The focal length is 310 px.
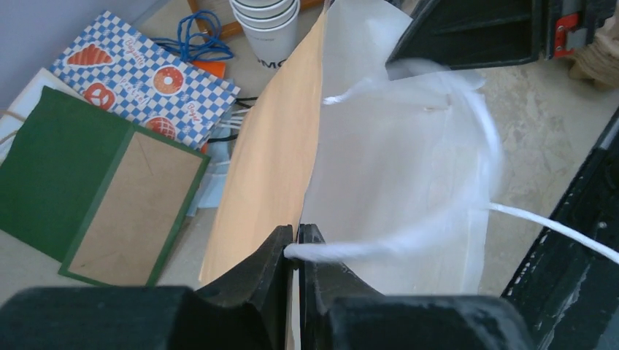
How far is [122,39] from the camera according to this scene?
0.47 metres

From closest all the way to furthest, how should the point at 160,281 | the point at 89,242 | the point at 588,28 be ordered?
the point at 588,28 < the point at 89,242 < the point at 160,281

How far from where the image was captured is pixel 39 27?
454mm

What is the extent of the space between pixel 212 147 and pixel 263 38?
0.17 m

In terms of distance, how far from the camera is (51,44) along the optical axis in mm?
480

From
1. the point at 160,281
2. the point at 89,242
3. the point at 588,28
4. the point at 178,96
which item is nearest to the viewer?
the point at 588,28

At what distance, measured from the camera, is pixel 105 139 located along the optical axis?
0.42m

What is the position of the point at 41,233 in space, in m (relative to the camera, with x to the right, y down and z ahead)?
(-0.364, 0.075, 0.415)

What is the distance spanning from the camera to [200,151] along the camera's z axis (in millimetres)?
443

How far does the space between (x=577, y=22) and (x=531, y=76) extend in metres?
0.44

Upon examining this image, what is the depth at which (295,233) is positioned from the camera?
13.7cm

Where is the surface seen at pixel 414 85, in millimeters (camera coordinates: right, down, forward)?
(66, -61, 205)

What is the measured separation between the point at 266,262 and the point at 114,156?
1.347ft

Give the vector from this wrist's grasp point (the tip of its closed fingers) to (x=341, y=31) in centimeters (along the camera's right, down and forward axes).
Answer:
(2.6, -12.3, 6.1)

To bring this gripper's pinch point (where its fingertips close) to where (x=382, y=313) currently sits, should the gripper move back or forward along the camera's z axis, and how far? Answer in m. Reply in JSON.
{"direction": "back", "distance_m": 0.117}

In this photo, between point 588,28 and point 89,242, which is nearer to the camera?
point 588,28

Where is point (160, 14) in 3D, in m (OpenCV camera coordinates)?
(-0.269, -0.286, 0.542)

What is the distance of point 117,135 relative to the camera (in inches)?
16.47

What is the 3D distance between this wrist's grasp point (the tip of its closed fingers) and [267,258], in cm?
5.1

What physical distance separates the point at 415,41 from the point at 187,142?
0.35 m

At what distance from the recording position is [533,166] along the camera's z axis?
18.09 inches

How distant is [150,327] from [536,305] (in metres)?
0.50

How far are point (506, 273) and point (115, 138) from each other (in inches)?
21.90

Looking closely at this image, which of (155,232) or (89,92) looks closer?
(155,232)

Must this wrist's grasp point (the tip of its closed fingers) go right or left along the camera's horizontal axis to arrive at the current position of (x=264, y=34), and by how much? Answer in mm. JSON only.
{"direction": "left", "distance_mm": 57}

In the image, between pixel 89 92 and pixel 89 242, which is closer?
pixel 89 242

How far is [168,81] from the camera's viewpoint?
456mm
